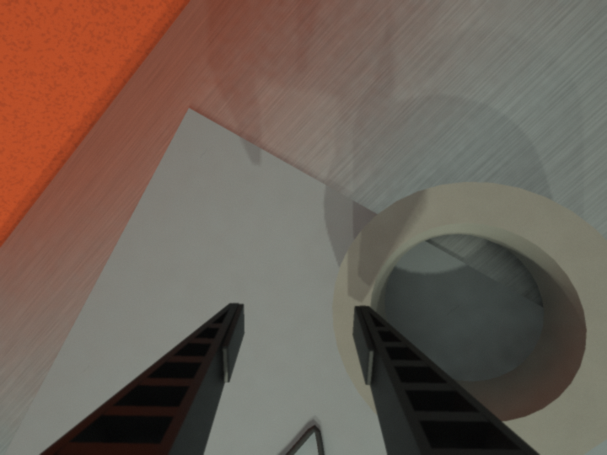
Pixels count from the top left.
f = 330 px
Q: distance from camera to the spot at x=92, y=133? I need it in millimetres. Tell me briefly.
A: The spot at x=92, y=133 is at a depth of 300 millimeters.
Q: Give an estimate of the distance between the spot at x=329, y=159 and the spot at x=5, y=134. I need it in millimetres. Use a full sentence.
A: The spot at x=329, y=159 and the spot at x=5, y=134 are 424 millimeters apart.
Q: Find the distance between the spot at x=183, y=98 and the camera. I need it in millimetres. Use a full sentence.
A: Along the camera's viewing axis, the spot at x=183, y=98 is 265 millimeters out.
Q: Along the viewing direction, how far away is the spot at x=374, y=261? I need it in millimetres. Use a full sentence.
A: By my estimate, the spot at x=374, y=261 is 145 millimeters from the camera.
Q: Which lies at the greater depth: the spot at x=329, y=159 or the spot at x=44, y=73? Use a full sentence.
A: Comparing how far the spot at x=329, y=159 and the spot at x=44, y=73 are from the camera, the farther is the spot at x=44, y=73.
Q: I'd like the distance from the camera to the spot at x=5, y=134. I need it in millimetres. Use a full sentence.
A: In this image, the depth of the spot at x=5, y=134 is roughly 398 millimeters.
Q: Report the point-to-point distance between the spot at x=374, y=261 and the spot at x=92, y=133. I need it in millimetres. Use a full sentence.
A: A string stretched from the spot at x=374, y=261 to the spot at x=92, y=133 would measure 290 millimeters.
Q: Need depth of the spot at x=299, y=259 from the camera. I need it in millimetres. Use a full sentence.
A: The camera is separated from the spot at x=299, y=259 by 210 millimeters.
